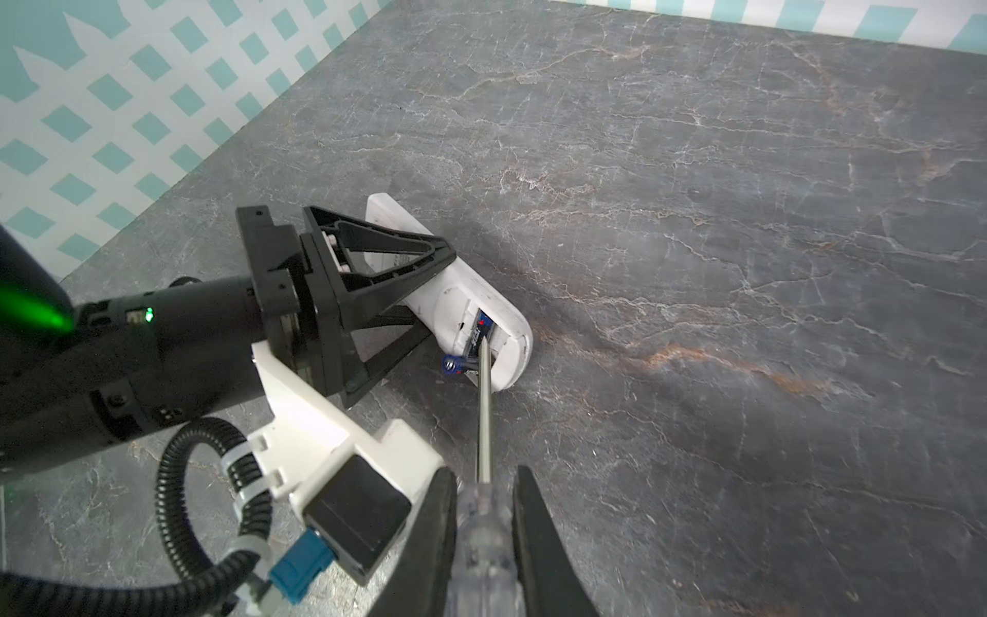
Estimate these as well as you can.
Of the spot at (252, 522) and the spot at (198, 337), the spot at (252, 522) is lower.
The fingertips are 11.2 cm off the table.
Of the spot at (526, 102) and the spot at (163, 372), the spot at (163, 372) is higher.
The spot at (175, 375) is 11.6 cm above the table.
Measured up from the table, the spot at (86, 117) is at 7.8 cm.
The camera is 21.5 cm above the table.
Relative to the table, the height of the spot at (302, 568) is 9.1 cm.
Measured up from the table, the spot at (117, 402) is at 12.2 cm.
